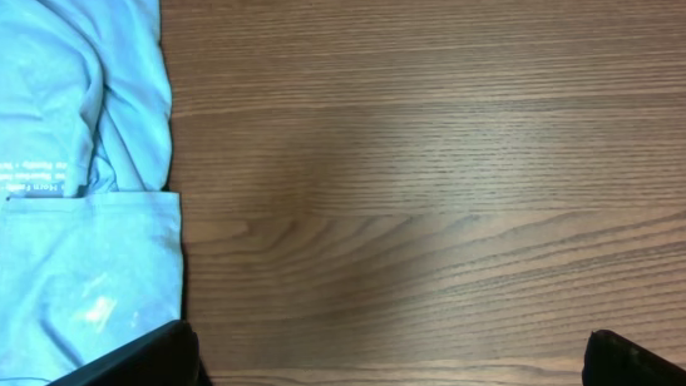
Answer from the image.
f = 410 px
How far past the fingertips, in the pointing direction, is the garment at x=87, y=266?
17.6 cm

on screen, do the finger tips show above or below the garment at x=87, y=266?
below

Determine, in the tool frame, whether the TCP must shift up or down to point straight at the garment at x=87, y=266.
down

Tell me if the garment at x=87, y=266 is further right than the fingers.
no

